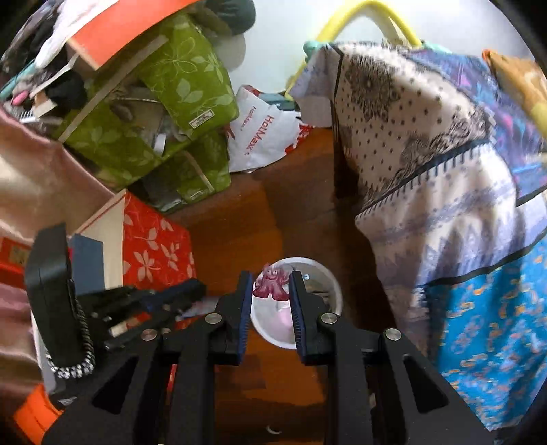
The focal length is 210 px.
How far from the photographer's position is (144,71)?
10.73 inches

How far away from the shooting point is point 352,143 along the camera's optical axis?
291 millimetres

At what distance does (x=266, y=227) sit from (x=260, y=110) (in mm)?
393

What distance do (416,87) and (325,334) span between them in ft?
0.746

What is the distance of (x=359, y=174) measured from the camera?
0.942 feet

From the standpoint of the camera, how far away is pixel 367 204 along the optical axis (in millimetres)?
256

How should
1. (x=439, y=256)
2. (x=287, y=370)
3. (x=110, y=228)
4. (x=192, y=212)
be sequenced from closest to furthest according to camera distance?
(x=439, y=256) < (x=110, y=228) < (x=287, y=370) < (x=192, y=212)

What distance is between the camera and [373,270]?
21.42 inches

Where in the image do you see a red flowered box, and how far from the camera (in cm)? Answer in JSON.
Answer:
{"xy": [154, 246], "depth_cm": 51.7}

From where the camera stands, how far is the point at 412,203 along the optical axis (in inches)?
6.61

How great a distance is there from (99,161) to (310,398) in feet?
2.861

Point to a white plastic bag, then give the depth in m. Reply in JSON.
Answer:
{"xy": [263, 134], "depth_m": 0.675}

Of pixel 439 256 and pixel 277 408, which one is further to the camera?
pixel 277 408

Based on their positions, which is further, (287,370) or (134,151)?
(287,370)

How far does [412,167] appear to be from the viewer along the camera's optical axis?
0.164m

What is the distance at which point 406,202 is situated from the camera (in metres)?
0.174

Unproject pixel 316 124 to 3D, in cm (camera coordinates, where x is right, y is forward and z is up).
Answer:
(11.4, 43.1, 23.2)

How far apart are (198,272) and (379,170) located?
0.642m

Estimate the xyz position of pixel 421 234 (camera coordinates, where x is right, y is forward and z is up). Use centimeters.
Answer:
(14.9, 16.5, -0.8)
